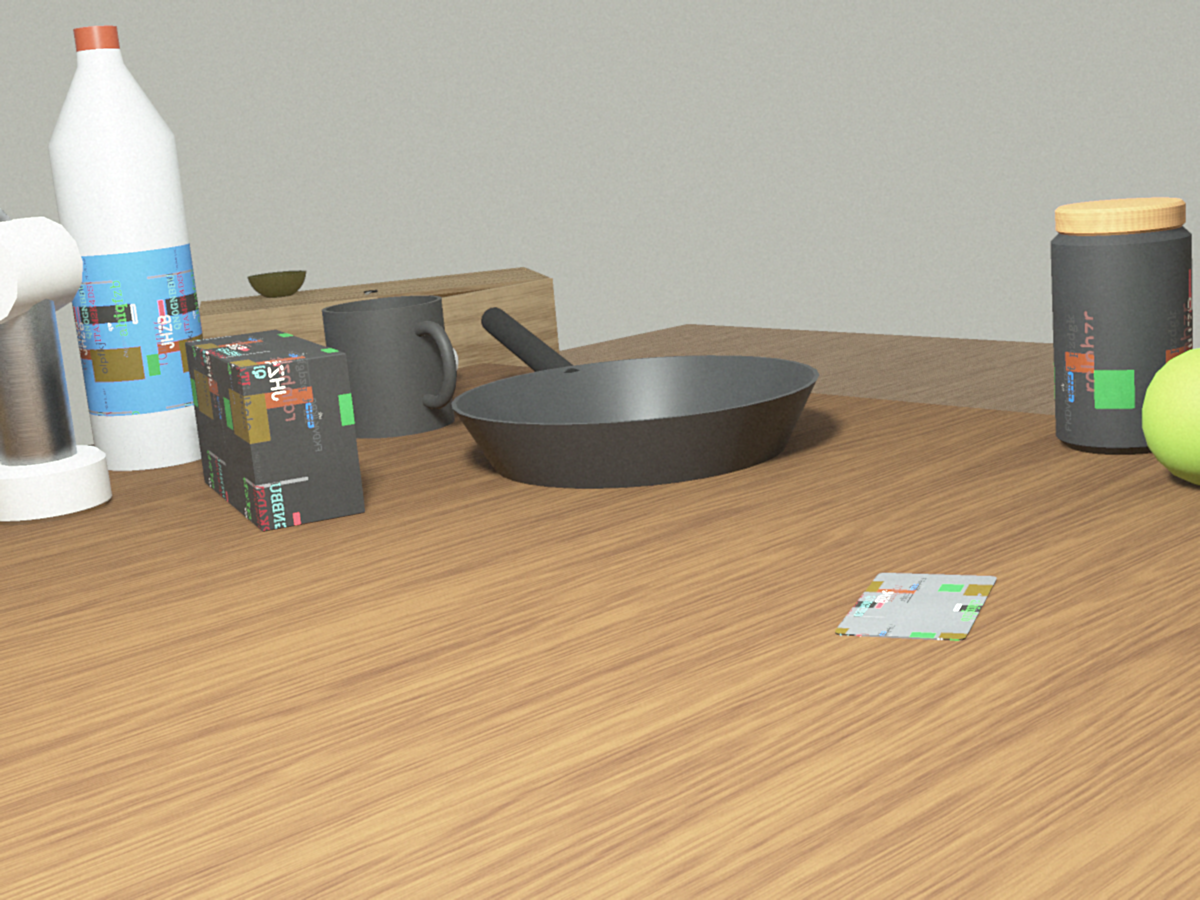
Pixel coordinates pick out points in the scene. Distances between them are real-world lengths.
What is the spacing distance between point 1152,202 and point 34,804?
680mm

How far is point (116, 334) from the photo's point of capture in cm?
111.5

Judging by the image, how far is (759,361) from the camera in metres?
1.102

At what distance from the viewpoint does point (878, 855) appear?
1.517 feet

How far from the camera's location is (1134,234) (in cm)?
89.0

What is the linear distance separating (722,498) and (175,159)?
19.67 inches

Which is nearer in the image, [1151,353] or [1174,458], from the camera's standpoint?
[1174,458]

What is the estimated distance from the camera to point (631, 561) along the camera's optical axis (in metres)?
0.790

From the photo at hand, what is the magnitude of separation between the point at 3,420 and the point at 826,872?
2.332 feet

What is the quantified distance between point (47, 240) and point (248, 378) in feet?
0.645

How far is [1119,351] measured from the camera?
2.957 ft

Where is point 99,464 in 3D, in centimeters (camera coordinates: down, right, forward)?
(0.9, -32.2, 101.5)

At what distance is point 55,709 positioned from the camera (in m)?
0.649

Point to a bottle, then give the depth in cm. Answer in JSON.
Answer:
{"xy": [127, 260], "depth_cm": 110.6}

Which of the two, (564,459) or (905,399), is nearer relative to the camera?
(564,459)

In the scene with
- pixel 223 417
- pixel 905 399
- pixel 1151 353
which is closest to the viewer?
pixel 1151 353

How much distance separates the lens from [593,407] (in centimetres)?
113.1

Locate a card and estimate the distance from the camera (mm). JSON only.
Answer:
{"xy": [918, 606], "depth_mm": 680}

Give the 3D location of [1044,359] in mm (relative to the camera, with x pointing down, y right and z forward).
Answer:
(-325, 1599, 5674)
